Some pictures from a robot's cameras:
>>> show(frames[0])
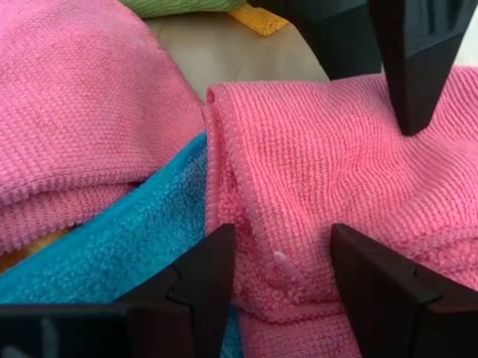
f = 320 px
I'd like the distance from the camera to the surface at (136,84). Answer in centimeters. 13.0 cm
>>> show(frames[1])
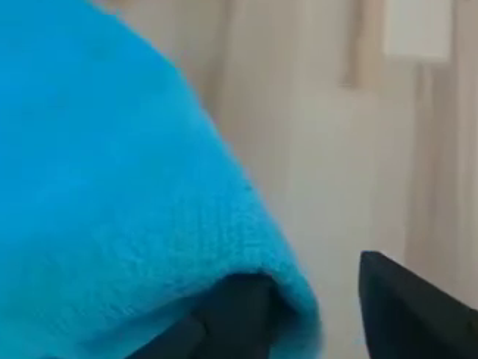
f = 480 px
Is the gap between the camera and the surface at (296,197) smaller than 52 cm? Yes
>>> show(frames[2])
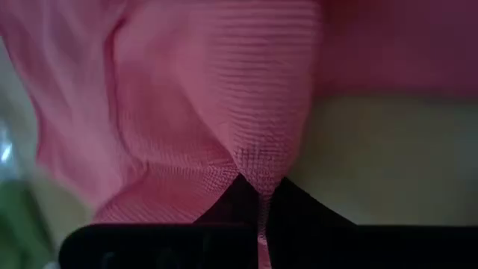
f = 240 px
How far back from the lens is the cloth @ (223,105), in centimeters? 10.0 cm
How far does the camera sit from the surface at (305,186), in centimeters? 10.3 cm
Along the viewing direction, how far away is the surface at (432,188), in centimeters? 8.1 cm
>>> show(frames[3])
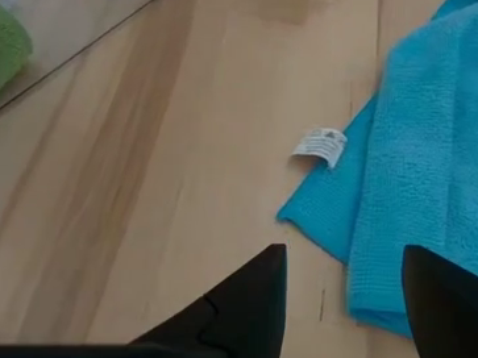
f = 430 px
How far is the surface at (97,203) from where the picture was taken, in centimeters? 20.1 cm
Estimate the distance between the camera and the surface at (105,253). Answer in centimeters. 19.1 cm
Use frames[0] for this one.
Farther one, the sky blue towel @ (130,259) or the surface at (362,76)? The surface at (362,76)
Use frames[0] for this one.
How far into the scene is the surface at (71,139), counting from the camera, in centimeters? 9.6 cm
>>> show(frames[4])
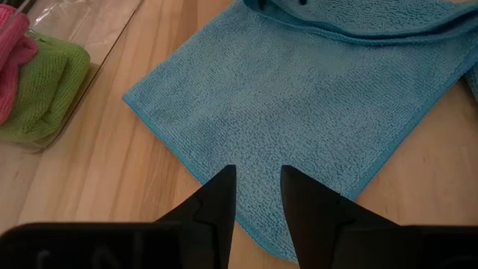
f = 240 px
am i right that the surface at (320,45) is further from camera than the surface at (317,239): Yes
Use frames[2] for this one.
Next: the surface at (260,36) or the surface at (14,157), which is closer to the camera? The surface at (260,36)
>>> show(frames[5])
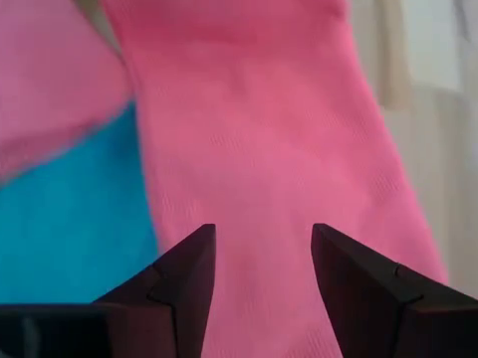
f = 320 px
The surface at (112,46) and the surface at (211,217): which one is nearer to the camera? The surface at (211,217)
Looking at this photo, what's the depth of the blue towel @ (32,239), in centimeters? 13.8 cm
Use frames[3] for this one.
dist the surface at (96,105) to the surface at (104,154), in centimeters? 2.8 cm
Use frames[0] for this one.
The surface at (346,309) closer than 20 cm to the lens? Yes
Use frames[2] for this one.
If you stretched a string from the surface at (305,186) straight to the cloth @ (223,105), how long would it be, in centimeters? 4.9 cm
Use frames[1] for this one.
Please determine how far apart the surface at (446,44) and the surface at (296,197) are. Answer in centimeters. 13.0 cm
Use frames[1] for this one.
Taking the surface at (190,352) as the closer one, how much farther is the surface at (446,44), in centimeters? 20.9 cm
